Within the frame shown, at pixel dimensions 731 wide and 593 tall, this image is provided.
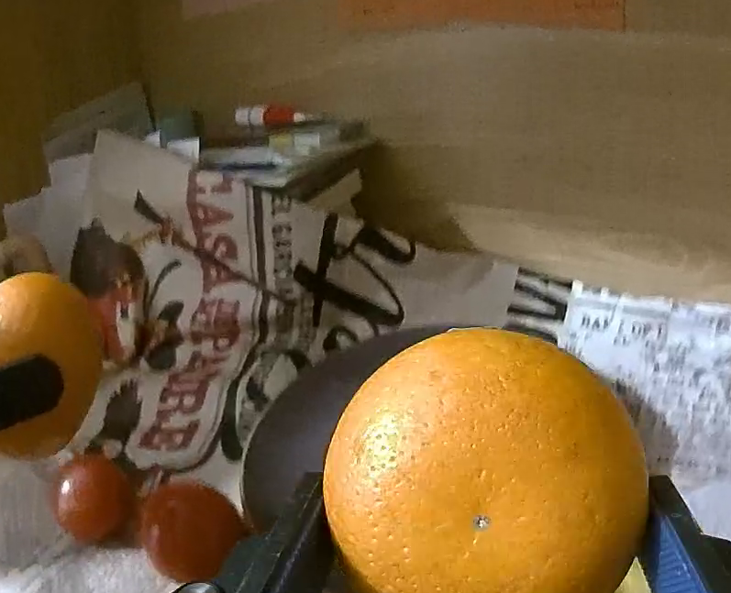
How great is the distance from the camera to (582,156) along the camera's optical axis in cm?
34.7

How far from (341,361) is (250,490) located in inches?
4.13

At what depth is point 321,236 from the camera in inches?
14.62

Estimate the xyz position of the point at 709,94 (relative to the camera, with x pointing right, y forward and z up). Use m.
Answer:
(0.198, 0.279, 0.127)

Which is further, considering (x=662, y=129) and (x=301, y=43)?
(x=301, y=43)

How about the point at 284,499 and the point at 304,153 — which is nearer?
the point at 284,499

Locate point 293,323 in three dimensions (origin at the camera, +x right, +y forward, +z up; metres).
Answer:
(-0.052, 0.402, -0.018)

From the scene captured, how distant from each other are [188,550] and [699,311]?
1.120 ft

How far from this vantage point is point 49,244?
44.5 cm

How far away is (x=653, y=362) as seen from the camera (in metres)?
0.335

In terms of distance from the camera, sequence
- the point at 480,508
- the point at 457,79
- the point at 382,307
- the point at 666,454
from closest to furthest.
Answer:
the point at 480,508 → the point at 666,454 → the point at 457,79 → the point at 382,307

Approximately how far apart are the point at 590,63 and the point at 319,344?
26.3 cm

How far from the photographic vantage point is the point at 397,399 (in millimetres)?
96

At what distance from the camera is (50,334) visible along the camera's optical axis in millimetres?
168

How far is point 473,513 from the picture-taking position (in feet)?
0.272

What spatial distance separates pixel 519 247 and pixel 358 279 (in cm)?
12.0

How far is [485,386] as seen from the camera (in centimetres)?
9.2

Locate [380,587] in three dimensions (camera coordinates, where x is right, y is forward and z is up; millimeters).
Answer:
(1, 86, -48)

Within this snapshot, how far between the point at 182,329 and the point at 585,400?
0.363m

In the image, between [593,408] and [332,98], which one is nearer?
[593,408]

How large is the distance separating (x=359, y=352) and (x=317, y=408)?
47 millimetres

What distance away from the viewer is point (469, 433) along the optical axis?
0.088 meters

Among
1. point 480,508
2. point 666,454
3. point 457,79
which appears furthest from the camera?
point 457,79
